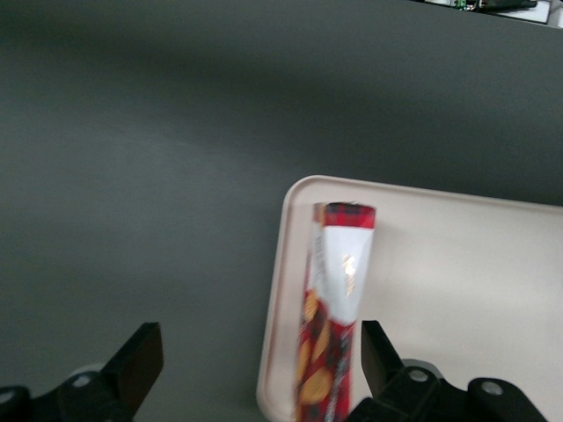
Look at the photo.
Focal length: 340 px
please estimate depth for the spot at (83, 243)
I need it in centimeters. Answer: Around 38.0 centimeters
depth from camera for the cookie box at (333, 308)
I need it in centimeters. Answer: Around 26.5 centimeters
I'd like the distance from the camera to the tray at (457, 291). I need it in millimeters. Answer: Around 363 millimeters
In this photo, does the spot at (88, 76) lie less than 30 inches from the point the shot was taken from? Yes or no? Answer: Yes
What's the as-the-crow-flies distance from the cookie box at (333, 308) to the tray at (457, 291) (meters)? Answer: Around 0.177 meters
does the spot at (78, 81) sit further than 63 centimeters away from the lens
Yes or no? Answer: No
